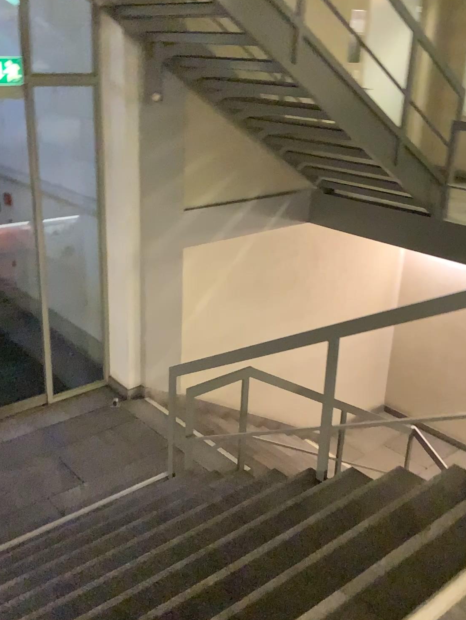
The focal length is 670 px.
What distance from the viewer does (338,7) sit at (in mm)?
4755

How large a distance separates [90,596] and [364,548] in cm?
120

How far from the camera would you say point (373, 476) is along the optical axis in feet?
11.4

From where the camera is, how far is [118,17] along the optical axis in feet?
15.5

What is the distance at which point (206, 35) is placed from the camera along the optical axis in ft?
14.2

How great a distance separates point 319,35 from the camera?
4.67 m

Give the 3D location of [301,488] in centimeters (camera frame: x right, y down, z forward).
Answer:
(37, 97, 364)

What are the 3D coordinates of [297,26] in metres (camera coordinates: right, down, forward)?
(0.43, -1.89, 4.42)

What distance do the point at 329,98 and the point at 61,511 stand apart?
11.8 feet

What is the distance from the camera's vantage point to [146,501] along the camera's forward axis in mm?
4436

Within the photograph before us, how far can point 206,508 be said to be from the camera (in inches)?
151

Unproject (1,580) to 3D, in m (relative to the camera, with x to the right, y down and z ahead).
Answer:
(-1.22, 1.42, 3.52)

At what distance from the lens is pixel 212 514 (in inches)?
145

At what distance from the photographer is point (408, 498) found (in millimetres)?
2952
